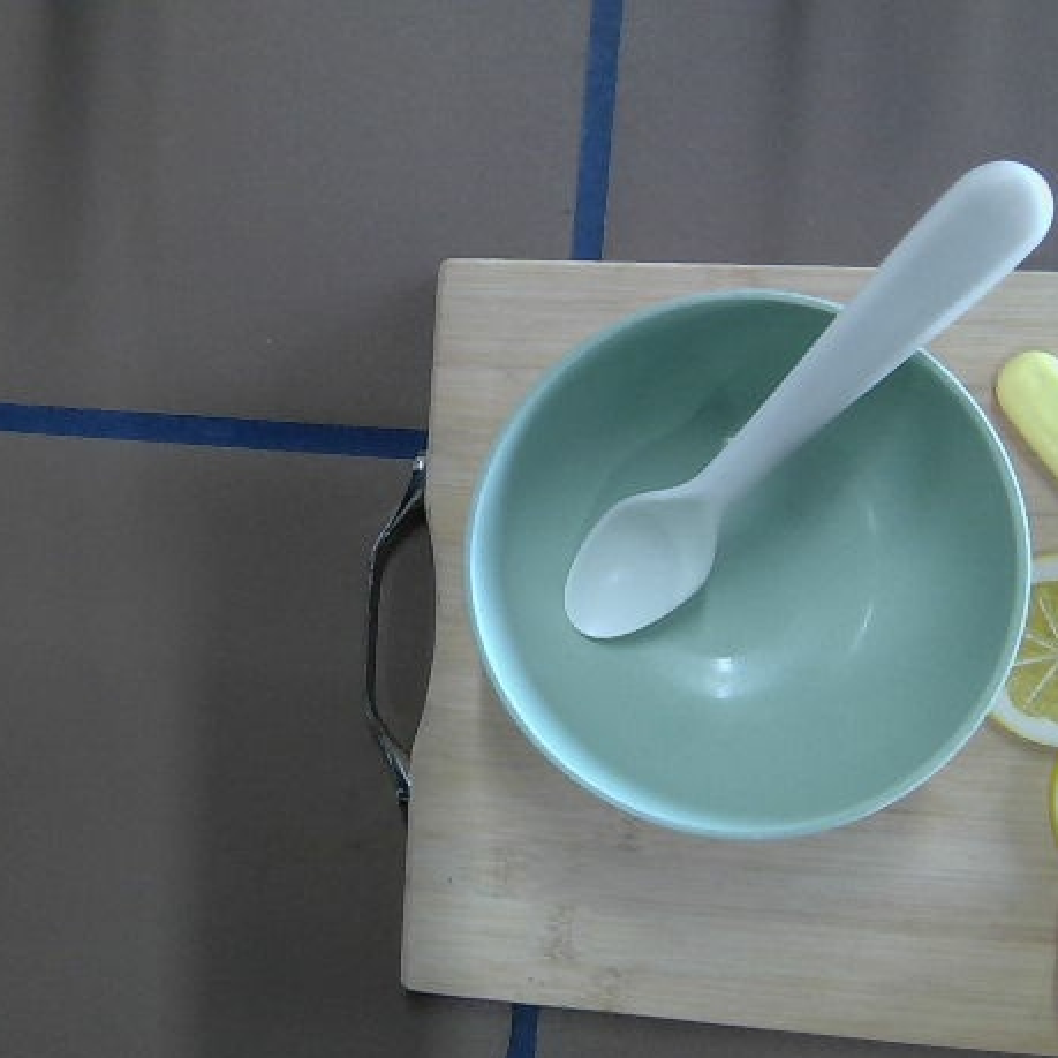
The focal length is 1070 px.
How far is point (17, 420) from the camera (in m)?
0.38
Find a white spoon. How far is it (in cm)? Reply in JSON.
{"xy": [644, 558], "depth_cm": 30.4}
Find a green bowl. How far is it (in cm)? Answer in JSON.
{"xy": [837, 655], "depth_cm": 29.8}
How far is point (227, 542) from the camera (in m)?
0.37
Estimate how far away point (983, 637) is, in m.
0.26
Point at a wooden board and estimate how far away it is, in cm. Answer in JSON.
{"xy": [909, 923], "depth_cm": 33.4}
